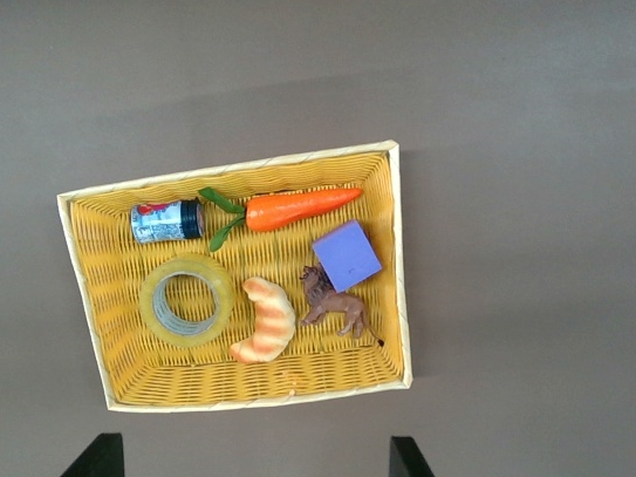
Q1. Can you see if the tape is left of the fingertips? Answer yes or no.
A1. yes

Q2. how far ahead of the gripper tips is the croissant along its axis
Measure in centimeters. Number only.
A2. 40.3

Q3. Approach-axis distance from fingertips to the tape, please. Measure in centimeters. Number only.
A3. 40.9

